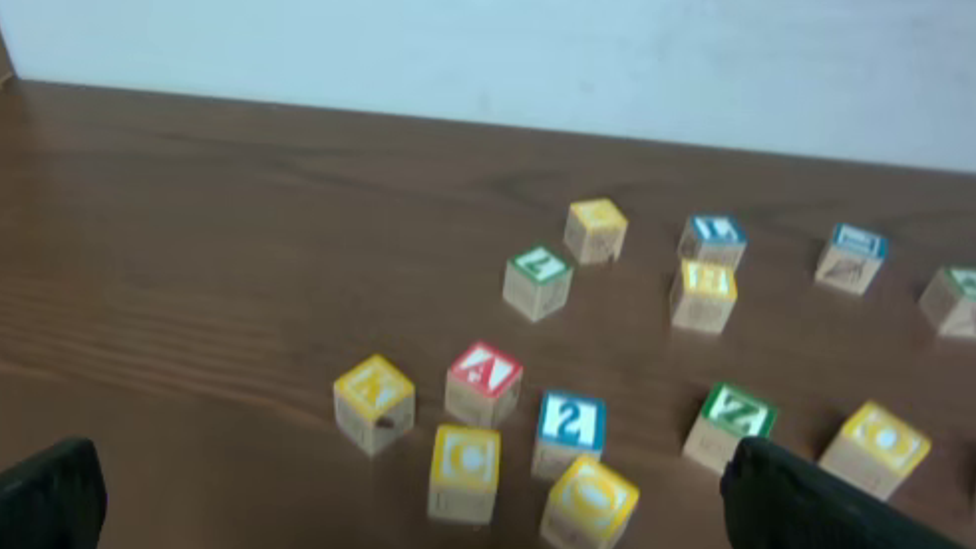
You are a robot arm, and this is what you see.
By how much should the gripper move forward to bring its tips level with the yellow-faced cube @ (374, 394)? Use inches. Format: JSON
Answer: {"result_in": 7.1}
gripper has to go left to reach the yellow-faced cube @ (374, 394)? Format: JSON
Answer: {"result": true}
